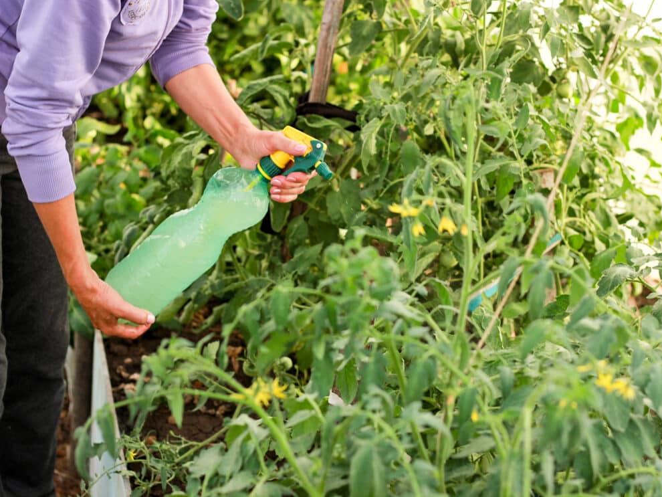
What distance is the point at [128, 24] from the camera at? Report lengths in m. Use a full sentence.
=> The camera sees the point at [128, 24] at a depth of 1.40 metres.
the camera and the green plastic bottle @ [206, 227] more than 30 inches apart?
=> yes
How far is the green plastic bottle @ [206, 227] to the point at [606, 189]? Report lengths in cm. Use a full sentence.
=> The 3D distance between the green plastic bottle @ [206, 227] and the point at [606, 189] comes to 62 centimetres.
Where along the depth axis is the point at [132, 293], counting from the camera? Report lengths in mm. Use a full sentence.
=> From the lens, the point at [132, 293] is about 1573 millimetres away.
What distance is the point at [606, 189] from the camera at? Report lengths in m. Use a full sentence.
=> The point at [606, 189] appears at a camera distance of 1.89 metres.
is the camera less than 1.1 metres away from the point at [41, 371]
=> no
